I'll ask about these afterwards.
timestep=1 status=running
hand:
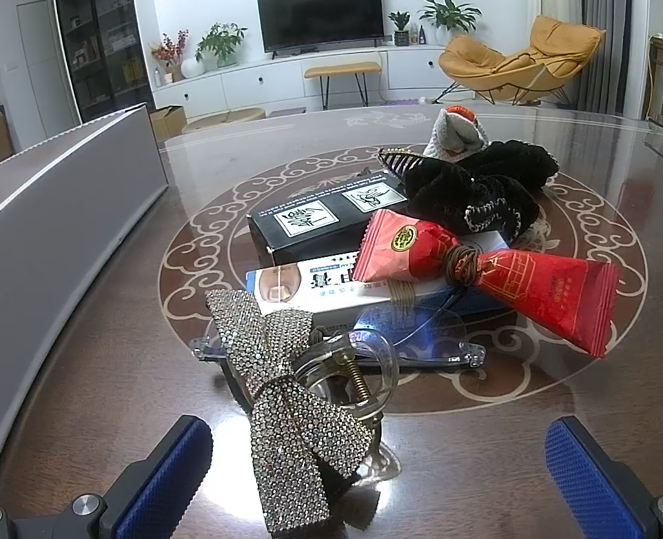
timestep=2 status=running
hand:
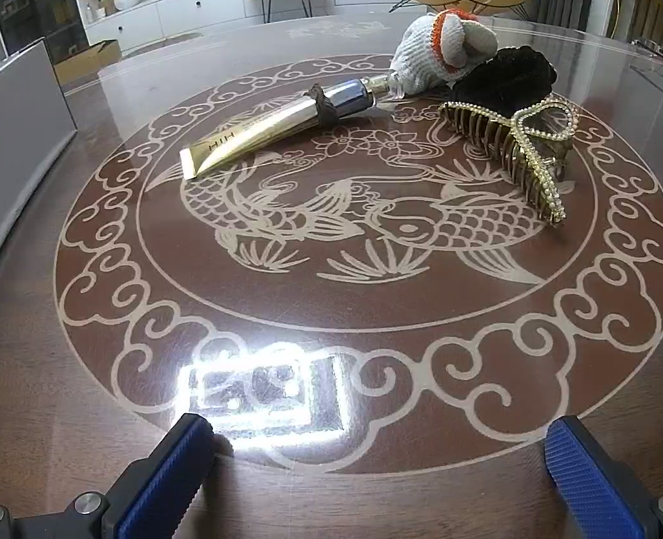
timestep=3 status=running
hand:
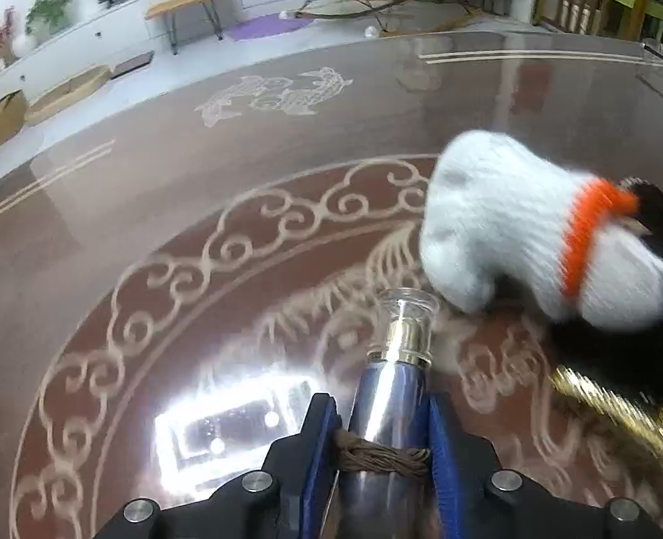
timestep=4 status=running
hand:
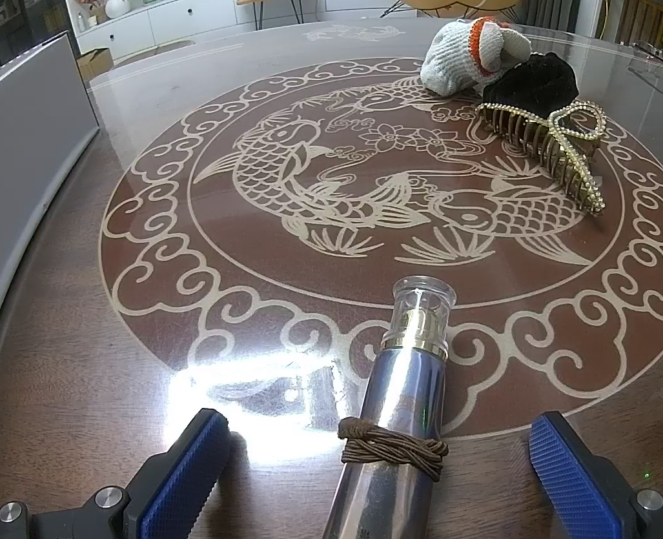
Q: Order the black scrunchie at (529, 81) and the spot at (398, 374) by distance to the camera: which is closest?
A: spot at (398, 374)
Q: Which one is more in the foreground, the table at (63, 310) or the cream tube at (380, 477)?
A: cream tube
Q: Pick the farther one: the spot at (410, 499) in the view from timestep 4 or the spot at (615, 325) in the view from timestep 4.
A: spot at (615, 325) in the view from timestep 4
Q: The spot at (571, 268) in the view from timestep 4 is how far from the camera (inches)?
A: 5.8
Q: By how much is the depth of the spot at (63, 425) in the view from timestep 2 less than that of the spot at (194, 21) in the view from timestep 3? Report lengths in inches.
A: 67.8
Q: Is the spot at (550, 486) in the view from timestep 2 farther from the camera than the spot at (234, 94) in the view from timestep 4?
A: no
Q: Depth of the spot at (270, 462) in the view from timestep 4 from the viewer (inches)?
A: 4.3
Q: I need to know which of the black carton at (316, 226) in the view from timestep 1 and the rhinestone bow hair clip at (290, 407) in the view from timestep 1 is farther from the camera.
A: black carton
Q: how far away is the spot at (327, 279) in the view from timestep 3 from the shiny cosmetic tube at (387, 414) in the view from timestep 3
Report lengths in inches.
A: 2.9
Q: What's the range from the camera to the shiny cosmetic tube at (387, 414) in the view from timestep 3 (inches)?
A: 4.2
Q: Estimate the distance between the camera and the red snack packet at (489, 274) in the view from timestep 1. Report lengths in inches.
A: 6.2
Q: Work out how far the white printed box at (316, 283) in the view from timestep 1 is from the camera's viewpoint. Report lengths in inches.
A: 7.4
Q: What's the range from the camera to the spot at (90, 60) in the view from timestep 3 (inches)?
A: 71.3
